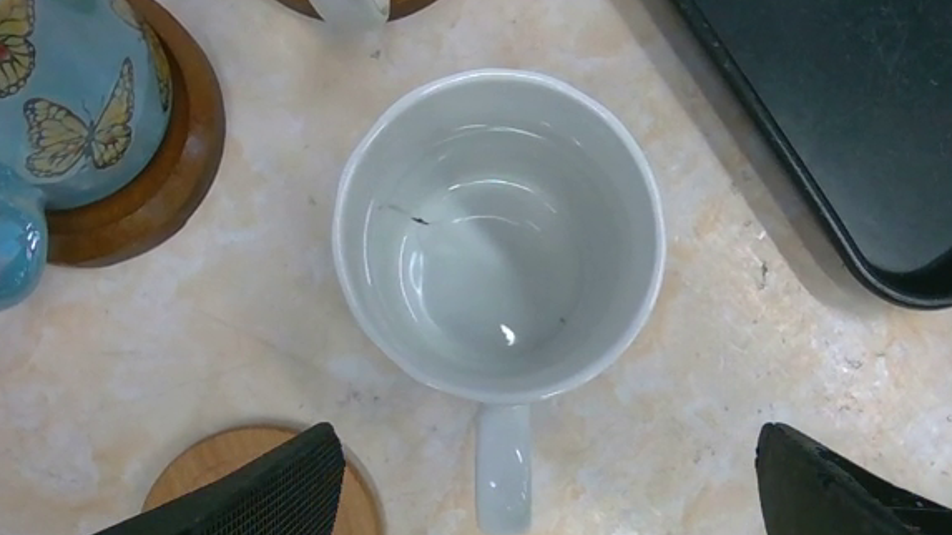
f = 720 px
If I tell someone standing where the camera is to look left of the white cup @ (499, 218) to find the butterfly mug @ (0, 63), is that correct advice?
Yes
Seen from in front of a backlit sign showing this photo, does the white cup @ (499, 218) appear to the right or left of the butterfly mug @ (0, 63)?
Right
